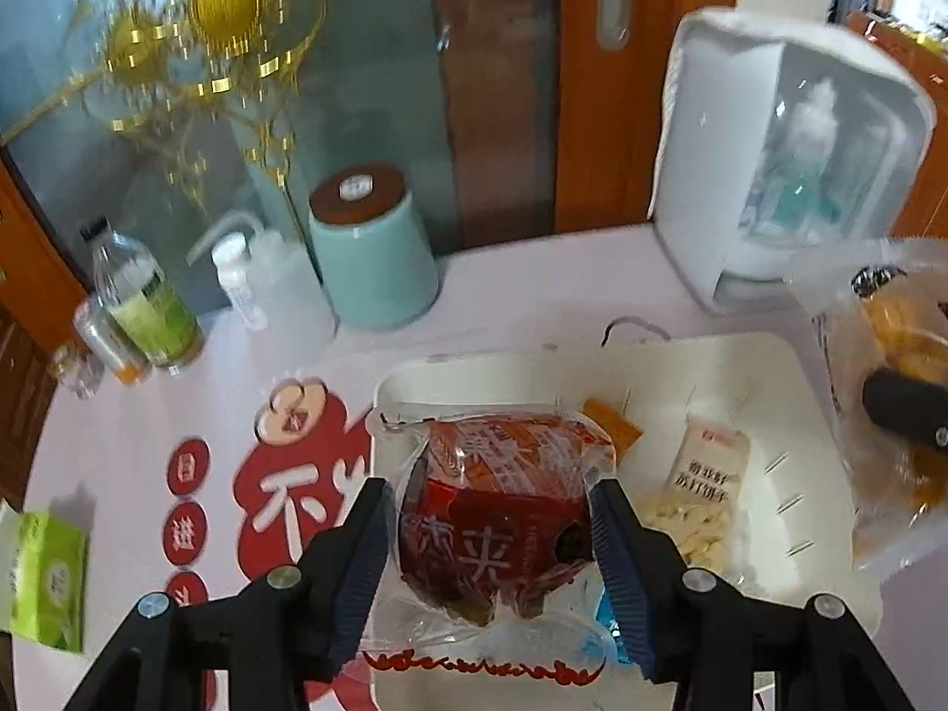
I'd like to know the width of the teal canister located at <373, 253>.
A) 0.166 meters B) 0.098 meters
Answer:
B)
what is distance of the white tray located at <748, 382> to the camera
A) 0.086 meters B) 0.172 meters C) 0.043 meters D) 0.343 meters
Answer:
D)
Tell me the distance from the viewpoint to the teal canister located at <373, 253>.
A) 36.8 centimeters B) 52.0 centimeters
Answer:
A)
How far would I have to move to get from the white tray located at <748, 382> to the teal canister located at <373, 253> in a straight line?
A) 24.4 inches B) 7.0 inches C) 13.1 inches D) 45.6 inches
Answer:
C)
